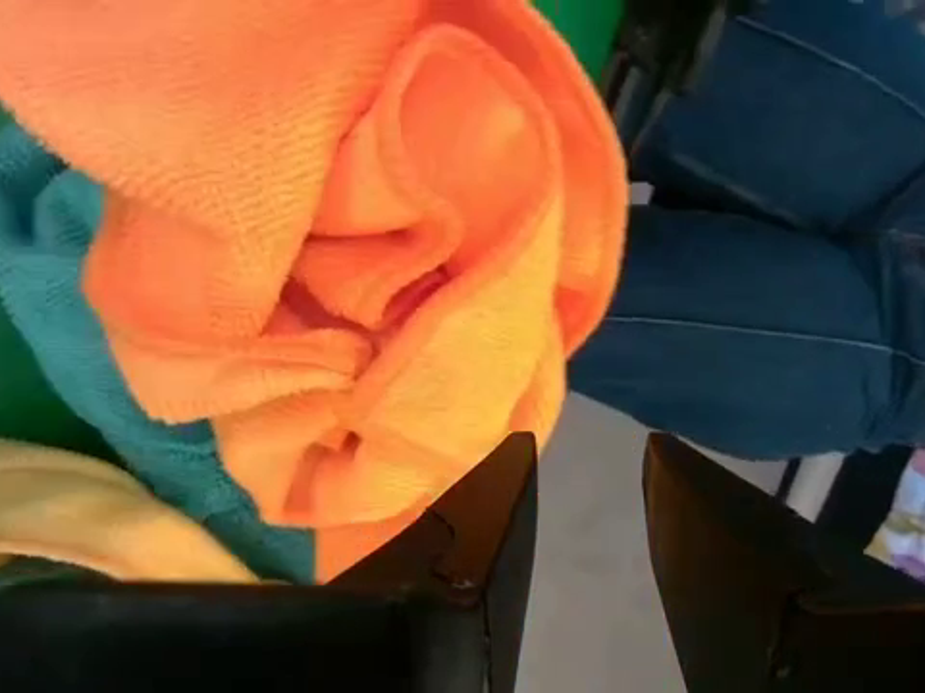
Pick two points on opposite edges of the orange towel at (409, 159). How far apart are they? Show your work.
Physical size ≈ 11.1 cm
Edges: (97, 311), (583, 76)
Size in pixels = √((583 − 97)² + (311 − 76)²) = 540 px
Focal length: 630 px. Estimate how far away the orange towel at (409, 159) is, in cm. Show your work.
Depth = focal length × physical size ÷ size in pixels = 630 × 11.1 ÷ 540 = 12.9 cm
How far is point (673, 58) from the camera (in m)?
0.243
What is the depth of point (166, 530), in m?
0.159
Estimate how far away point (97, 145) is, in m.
0.106
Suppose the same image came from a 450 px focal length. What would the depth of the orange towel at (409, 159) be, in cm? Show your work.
Depth = focal length × physical size ÷ size in pixels = 450 × 11.1 ÷ 540 = 9.2 cm
